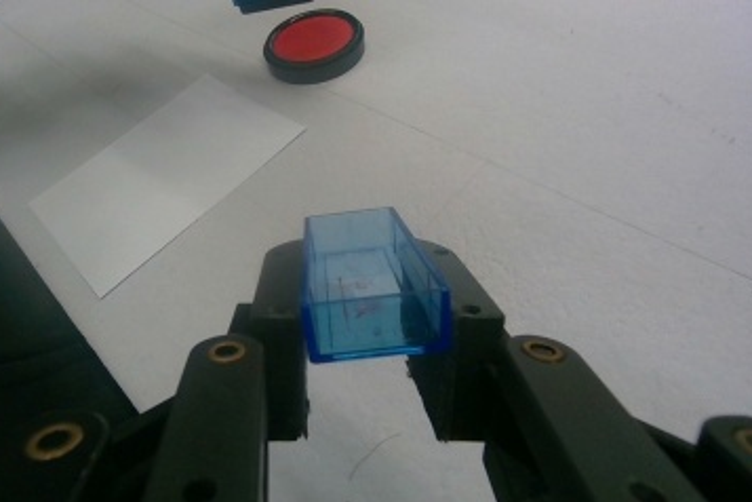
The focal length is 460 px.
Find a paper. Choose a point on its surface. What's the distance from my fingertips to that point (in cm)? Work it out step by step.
Where the fingertips would meet: pixel (351, 279), depth ≈ 11.2 cm
Paper: pixel (127, 201), depth ≈ 27.0 cm
Forward = object depth − fingertip depth = 27.0 − 11.2 = 15.8 cm
Right of the fingertips ≈ -11.9 cm
Down from the fingertips ≈ -3.6 cm
Total distance = √(forward² + right² + down²) = √(15.8² + (-11.9)² + (-3.6)²) = 20.1 cm
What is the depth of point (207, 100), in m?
0.311
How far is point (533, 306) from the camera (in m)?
0.185
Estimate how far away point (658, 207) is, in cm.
19.9
